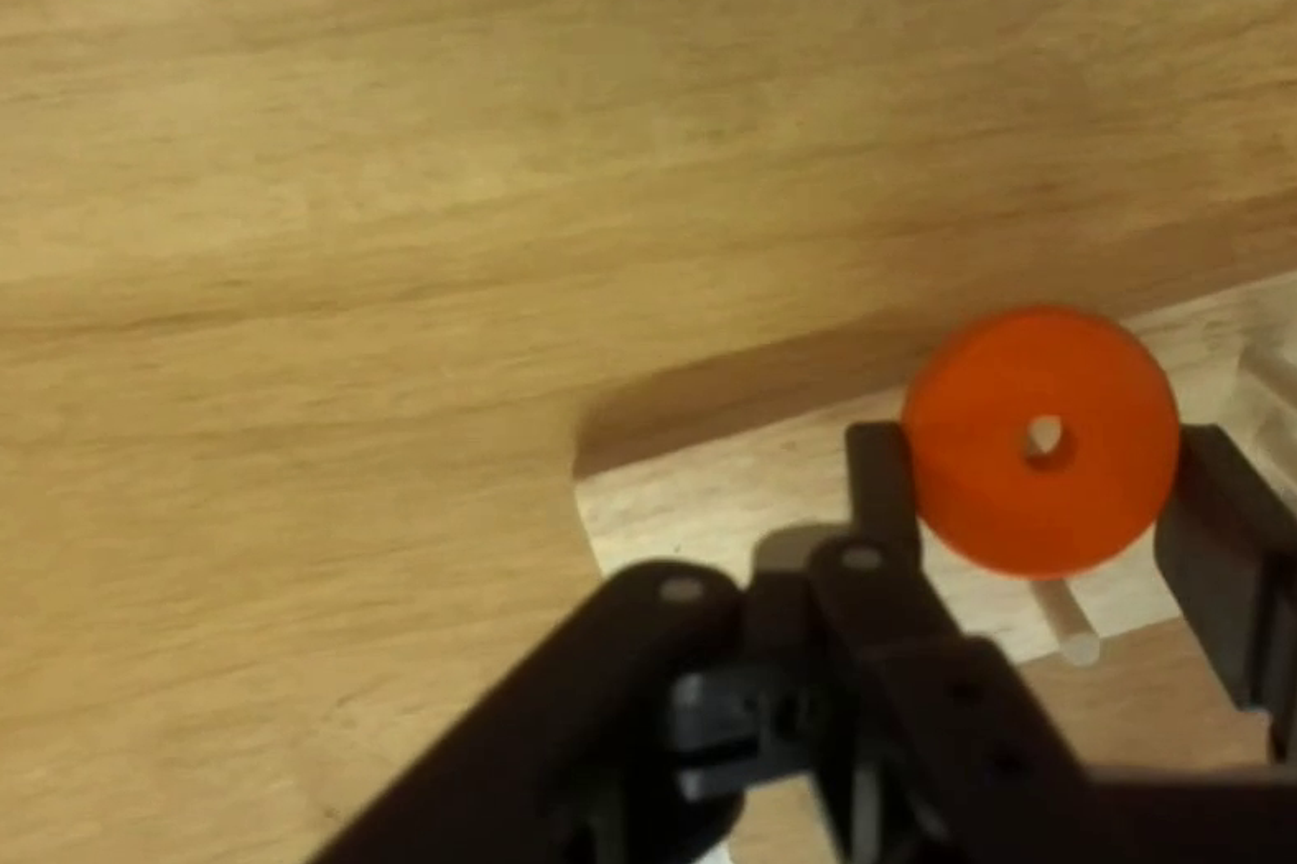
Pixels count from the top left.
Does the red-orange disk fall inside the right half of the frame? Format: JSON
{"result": "yes"}
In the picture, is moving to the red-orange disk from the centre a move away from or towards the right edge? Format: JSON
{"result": "towards"}
